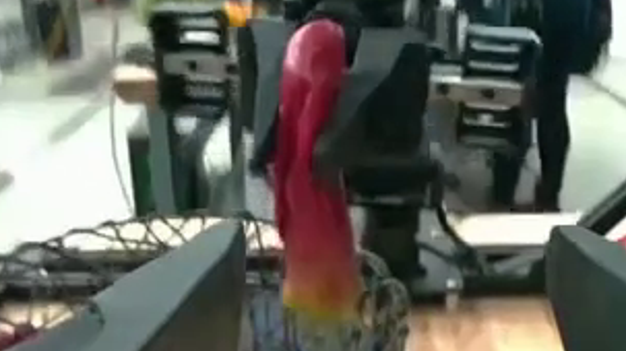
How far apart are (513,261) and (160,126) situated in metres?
1.344

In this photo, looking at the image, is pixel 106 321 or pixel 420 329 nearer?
pixel 106 321

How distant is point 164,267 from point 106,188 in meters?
3.222

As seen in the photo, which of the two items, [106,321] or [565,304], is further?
[565,304]

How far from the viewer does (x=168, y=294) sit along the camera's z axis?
79 millimetres

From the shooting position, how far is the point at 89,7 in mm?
5439

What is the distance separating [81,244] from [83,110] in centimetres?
389.1

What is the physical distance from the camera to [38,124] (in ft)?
13.484

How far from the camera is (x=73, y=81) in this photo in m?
5.103

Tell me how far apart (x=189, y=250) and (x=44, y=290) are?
59.9cm

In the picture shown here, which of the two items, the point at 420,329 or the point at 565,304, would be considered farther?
the point at 420,329

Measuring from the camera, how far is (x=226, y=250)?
0.304 feet

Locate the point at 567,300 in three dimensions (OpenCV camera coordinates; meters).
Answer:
(0.037, 0.018, 0.097)

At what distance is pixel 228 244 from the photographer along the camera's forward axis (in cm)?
9.6

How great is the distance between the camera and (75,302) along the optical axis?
0.628 meters

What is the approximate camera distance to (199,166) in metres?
2.239

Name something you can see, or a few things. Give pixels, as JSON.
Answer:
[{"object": "pepper", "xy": [315, 178]}]

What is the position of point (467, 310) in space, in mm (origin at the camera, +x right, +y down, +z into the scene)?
(140, 121, 603)
